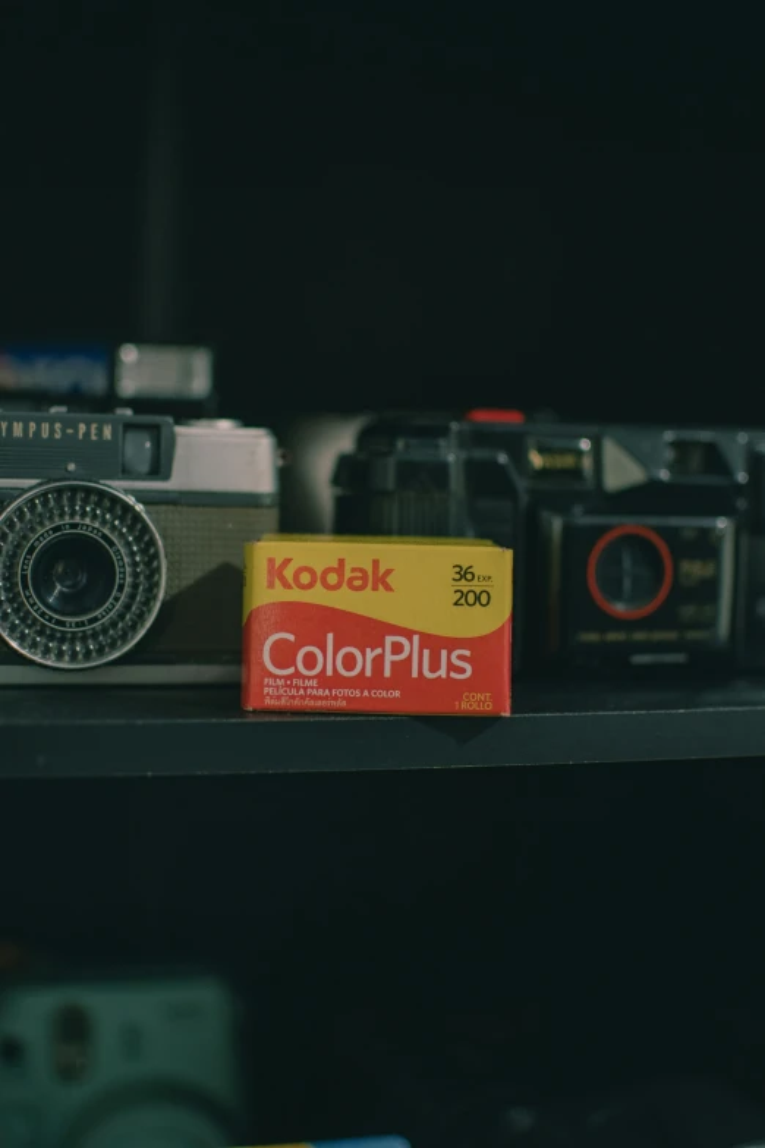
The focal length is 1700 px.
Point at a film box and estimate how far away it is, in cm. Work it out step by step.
Pixel: (377, 625)
Endpoints: (245, 622), (509, 631)
Apparent size = √((509 − 245)² + (631 − 622)²) = 264 px
Real size ≈ 5.7 cm
Depth = focal length × real size / apparent size = 1700 × 5.7 / 264 = 36.7 cm
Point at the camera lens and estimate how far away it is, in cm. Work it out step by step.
Pixel: (629, 572)
Endpoints: (625, 620), (635, 525)
Apparent size = √((635 − 625)² + (620 − 525)²) = 96 px
Real size ≈ 2.4 cm
Depth = focal length × real size / apparent size = 1700 × 2.4 / 96 = 42.5 cm
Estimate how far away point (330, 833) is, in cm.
50.9
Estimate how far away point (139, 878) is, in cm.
50.0
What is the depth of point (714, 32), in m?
0.49
